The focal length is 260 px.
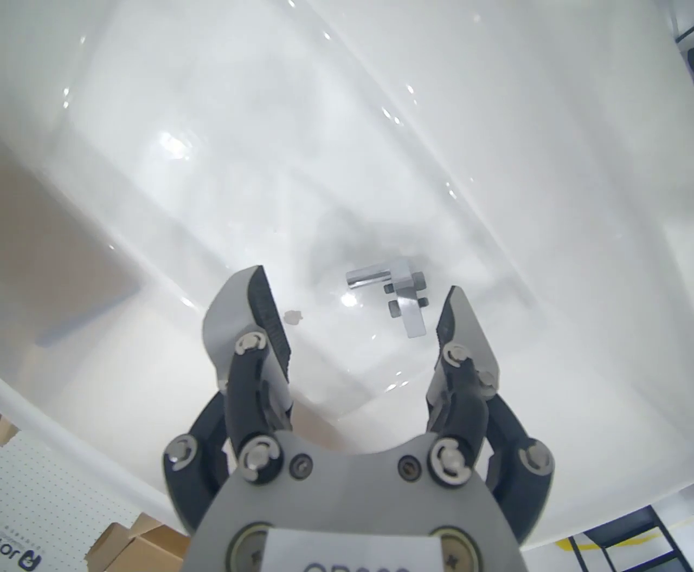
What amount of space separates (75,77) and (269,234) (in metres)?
0.131

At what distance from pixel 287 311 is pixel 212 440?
0.096 m

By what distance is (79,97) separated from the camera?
12.4 centimetres

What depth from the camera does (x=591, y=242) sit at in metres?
0.132

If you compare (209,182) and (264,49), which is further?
(209,182)

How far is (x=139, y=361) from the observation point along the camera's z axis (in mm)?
204

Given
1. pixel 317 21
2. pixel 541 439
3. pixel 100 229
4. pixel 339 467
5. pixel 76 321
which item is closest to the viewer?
pixel 339 467

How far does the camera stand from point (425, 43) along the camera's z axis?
0.103 metres

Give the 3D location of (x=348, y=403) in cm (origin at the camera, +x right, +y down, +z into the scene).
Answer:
(0.5, 8.8, 19.5)

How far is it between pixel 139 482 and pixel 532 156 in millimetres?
501

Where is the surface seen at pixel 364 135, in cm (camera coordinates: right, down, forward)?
(1.1, -7.2, 12.1)

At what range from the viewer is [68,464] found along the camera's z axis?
311 millimetres

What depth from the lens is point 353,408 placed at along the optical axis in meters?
0.197

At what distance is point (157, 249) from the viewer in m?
0.157

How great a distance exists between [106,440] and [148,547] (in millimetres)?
120

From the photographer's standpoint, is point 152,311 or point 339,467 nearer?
point 339,467

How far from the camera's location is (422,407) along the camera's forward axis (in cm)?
19.0

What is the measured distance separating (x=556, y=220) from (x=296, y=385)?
0.191m

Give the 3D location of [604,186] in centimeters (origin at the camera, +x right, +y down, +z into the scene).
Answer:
(13.1, -5.1, 12.0)

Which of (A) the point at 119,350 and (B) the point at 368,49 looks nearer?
(B) the point at 368,49

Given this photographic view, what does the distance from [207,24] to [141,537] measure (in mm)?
407

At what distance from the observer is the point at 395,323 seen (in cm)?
16.2

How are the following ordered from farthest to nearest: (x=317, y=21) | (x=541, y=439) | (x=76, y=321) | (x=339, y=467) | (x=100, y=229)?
(x=541, y=439), (x=100, y=229), (x=76, y=321), (x=317, y=21), (x=339, y=467)
